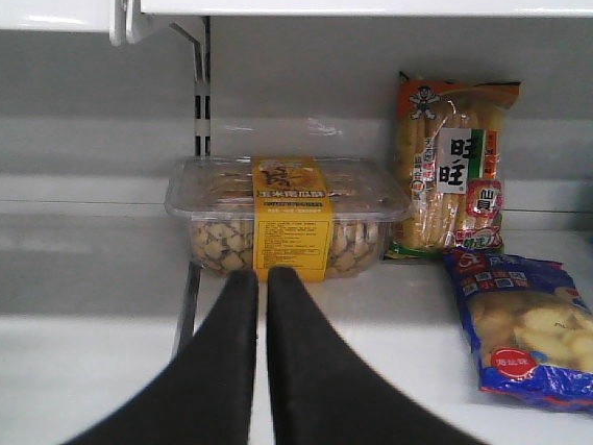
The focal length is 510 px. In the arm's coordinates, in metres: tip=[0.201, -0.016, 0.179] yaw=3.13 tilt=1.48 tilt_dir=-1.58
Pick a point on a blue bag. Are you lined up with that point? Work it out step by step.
Blue bag: pixel (525, 335)
Where the gripper would land, going straight down: (259, 373)
Gap right in the image ~ 0.214 m
Gap up in the image ~ 0.210 m
Image right, in the arm's axes = (cos(yaw), sin(yaw)) = (cos(3.13), sin(3.13)) = (-1.000, 0.012)
Image up, in the arm's axes = (-sin(yaw), cos(yaw)) = (-0.012, -1.000)
Move = gap right * image right + gap up * image up = 0.214 * (-1.000, 0.012) + 0.210 * (-0.012, -1.000) = (-0.217, -0.207) m
Target = tip + move = (0.201, -0.016) + (-0.217, -0.207) = (-0.016, -0.223) m
Distance to move = sqrt((-0.217)**2 + (-0.207)**2) = 0.300 m
Lined up (within 0.02 m)? 0.300 >= 0.02, so no
